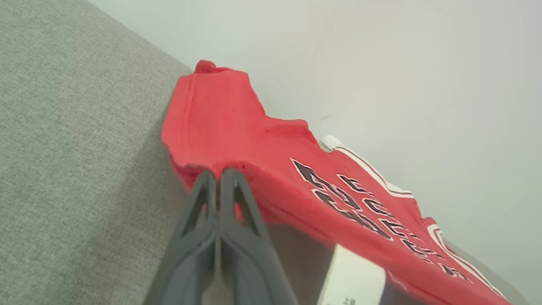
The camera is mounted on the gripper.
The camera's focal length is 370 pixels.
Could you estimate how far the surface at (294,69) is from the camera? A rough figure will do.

The camera is 567 mm from the surface at (294,69).

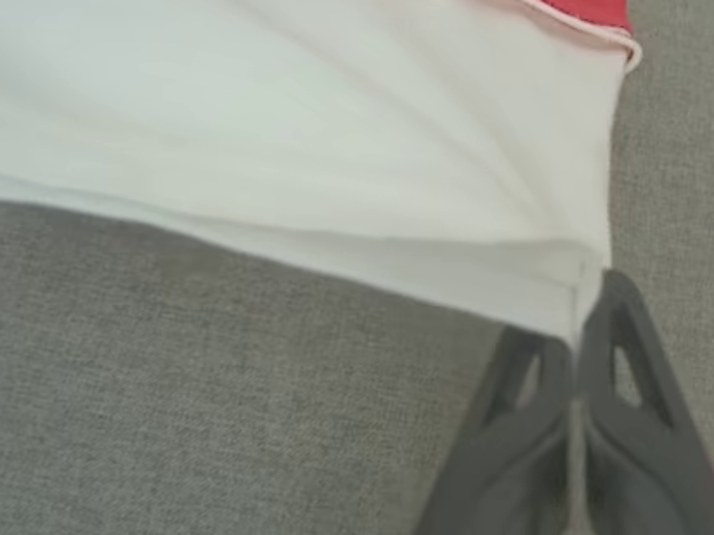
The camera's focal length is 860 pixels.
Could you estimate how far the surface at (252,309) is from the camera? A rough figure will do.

The camera is 226 mm from the surface at (252,309).

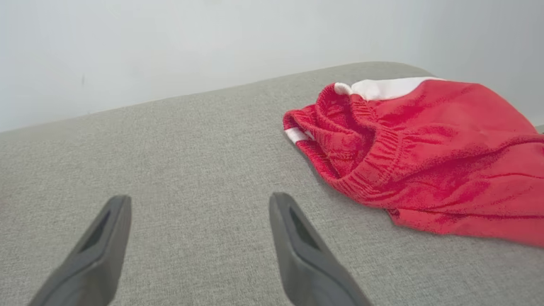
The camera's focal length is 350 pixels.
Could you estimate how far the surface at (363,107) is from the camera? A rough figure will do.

The camera is 287 mm from the surface at (363,107).

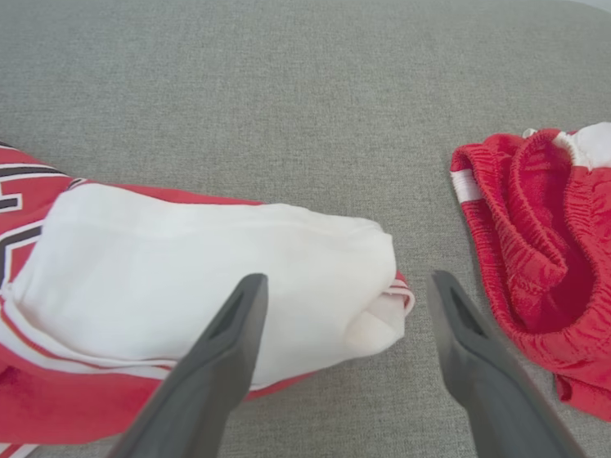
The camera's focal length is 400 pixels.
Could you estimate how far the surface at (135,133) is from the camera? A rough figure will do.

The camera is 237 mm from the surface at (135,133).

